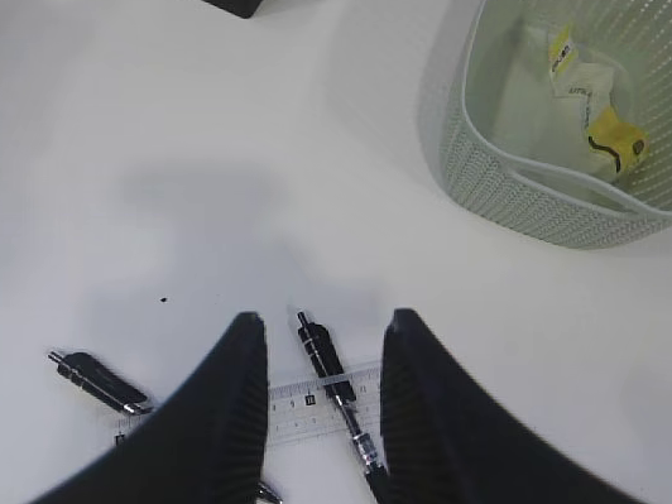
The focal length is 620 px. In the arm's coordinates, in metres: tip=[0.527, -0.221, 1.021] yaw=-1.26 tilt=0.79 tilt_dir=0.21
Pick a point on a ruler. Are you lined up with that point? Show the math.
Ruler: pixel (313, 397)
Where the gripper would land if it went straight down: (273, 398)
Offset right in the picture ≈ 0.022 m
Offset up in the picture ≈ 0.000 m
Picture right, in the arm's axes = (cos(yaw), sin(yaw)) = (cos(-1.26), sin(-1.26)) = (0.306, -0.952)
Picture up, in the arm's axes = (-sin(yaw), cos(yaw)) = (0.952, 0.306)
Move = offset right * picture right + offset up * picture up = 0.022 * (0.306, -0.952) + 0.000 * (0.952, 0.306) = (0.007, -0.021) m
New position = tip + move = (0.527, -0.221) + (0.007, -0.021) = (0.534, -0.242) m
Distance to move = sqrt(0.007^2 + (-0.021)^2) = 0.022 m
Lined up (within 0.02 m)? 0.022 >= 0.02, so no
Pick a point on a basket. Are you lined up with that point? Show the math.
Basket: pixel (516, 192)
Where the gripper would land if it went straight down: (273, 398)
Offset right in the picture ≈ 0.134 m
Offset up in the picture ≈ 0.106 m
Picture right, in the arm's axes = (cos(yaw), sin(yaw)) = (cos(-1.26), sin(-1.26)) = (0.306, -0.952)
Picture up, in the arm's axes = (-sin(yaw), cos(yaw)) = (0.952, 0.306)
Move = offset right * picture right + offset up * picture up = 0.134 * (0.306, -0.952) + 0.106 * (0.952, 0.306) = (0.142, -0.095) m
New position = tip + move = (0.527, -0.221) + (0.142, -0.095) = (0.669, -0.316) m
Distance to move = sqrt(0.142^2 + (-0.095)^2) = 0.171 m
Lined up (within 0.02 m)? 0.171 >= 0.02, so no
